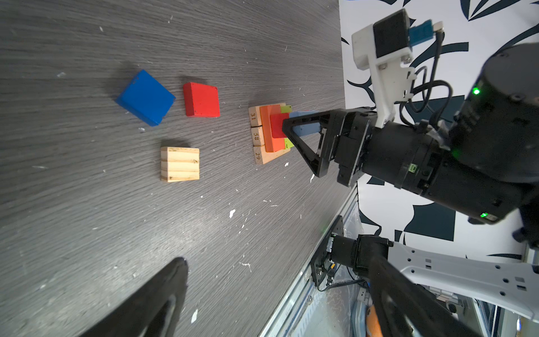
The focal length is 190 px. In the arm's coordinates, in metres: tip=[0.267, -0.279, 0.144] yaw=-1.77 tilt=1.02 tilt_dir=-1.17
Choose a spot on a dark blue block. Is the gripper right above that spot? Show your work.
Dark blue block: at (144, 98)
Going straight down, the gripper lands at: (159, 224)
Error right in the picture ~ -0.020 m
Error up in the picture ~ 0.098 m
Picture right, in the arm's axes = (cos(yaw), sin(yaw)) = (cos(-1.77), sin(-1.77)) = (-0.198, -0.980)
Picture up, in the arm's axes = (-sin(yaw), cos(yaw)) = (0.980, -0.198)
Move = error right * picture right + error up * picture up = -0.020 * (-0.198, -0.980) + 0.098 * (0.980, -0.198) = (0.100, 0.000) m
New position = tip + move = (0.267, -0.279) + (0.100, 0.000) = (0.367, -0.279) m
Distance to move = sqrt(0.100**2 + 0.000**2) = 0.100 m
Lined up (within 0.02 m)? 0.100 >= 0.02, so no
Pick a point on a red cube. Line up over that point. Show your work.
Red cube: at (201, 95)
Going straight down, the gripper lands at: (159, 224)
Error right in the picture ~ 0.027 m
Error up in the picture ~ 0.115 m
Picture right, in the arm's axes = (cos(yaw), sin(yaw)) = (cos(-1.77), sin(-1.77)) = (-0.198, -0.980)
Picture up, in the arm's axes = (-sin(yaw), cos(yaw)) = (0.980, -0.198)
Move = error right * picture right + error up * picture up = 0.027 * (-0.198, -0.980) + 0.115 * (0.980, -0.198) = (0.107, -0.049) m
New position = tip + move = (0.267, -0.279) + (0.107, -0.049) = (0.374, -0.328) m
Distance to move = sqrt(0.107**2 + (-0.049)**2) = 0.118 m
Lined up to begin with (within 0.02 m)? 0.118 >= 0.02, so no
